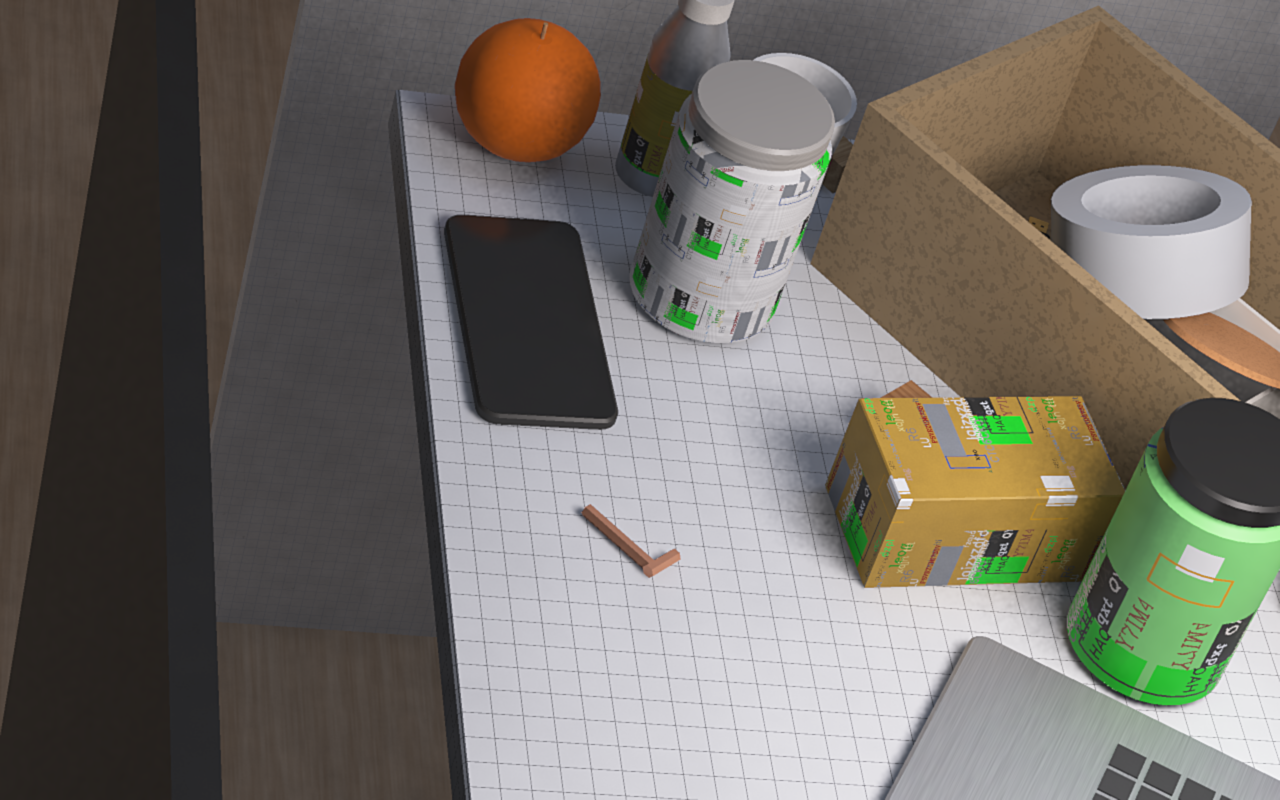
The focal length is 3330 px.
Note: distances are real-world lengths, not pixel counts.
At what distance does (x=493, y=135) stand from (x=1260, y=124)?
2.599 feet

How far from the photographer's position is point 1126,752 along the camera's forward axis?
5.475 ft

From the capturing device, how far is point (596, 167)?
1.924 metres

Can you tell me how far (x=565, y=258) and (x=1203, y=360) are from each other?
37.3 cm

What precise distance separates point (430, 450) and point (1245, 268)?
0.461m

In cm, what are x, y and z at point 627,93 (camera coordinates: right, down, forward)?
(-0.9, -21.7, 236.0)

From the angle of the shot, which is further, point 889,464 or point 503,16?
point 503,16

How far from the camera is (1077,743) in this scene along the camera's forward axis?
1.667m

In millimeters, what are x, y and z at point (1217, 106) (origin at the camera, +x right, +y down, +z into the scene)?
(330, -168, 1902)

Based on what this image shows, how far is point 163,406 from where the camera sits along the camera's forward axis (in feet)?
4.786

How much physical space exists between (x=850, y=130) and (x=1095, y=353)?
0.671 metres

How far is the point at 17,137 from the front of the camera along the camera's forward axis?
10.070 ft

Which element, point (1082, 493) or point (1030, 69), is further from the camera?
point (1030, 69)

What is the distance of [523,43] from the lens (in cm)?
186.6

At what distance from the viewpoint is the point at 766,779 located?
161.7cm

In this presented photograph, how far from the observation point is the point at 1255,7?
237.1 cm

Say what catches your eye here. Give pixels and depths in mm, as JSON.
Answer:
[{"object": "jar", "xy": [1184, 555], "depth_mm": 1640}, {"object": "box", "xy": [972, 490], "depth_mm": 1700}]

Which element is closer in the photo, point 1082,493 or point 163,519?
point 163,519
